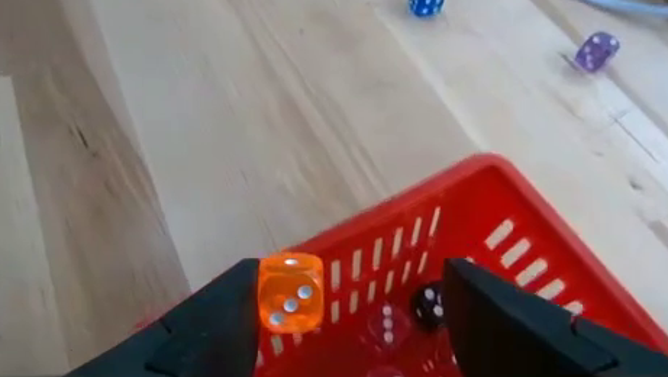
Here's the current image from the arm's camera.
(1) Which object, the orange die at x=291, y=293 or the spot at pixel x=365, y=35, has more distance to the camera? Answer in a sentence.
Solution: Between the orange die at x=291, y=293 and the spot at pixel x=365, y=35, the more distant from the lens is the spot at pixel x=365, y=35.
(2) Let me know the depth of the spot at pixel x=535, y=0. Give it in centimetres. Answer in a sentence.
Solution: Along the camera's viewing axis, the spot at pixel x=535, y=0 is 26.7 cm out.
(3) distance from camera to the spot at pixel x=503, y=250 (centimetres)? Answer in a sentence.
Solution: The distance between the lens and the spot at pixel x=503, y=250 is 14.2 cm.
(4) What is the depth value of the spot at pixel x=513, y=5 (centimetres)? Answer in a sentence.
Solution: From where the picture was taken, the spot at pixel x=513, y=5 is about 26.4 cm away.
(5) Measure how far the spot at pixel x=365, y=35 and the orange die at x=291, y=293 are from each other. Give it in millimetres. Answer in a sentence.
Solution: The segment joining the spot at pixel x=365, y=35 and the orange die at x=291, y=293 has a length of 177 mm.
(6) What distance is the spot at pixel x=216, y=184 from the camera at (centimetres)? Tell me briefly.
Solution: The depth of the spot at pixel x=216, y=184 is 18.9 cm.
